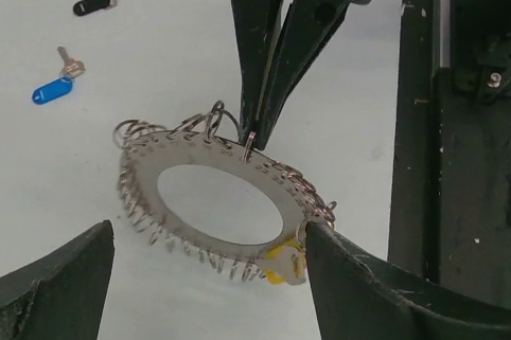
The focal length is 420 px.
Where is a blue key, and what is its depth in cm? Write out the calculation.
Position in the image: (56, 88)
Edges: (32, 100), (72, 81)
Size in pixels = √((72 − 32)² + (100 − 81)²) = 44 px
True size ≈ 4.9 cm
Depth = focal length × true size ÷ size in pixels = 420 × 4.9 ÷ 44 = 46.8 cm
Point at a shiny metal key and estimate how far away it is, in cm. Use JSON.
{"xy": [73, 69], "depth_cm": 47.2}
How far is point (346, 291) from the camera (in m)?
0.105
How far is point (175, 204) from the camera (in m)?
0.395
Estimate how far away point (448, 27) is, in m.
0.451
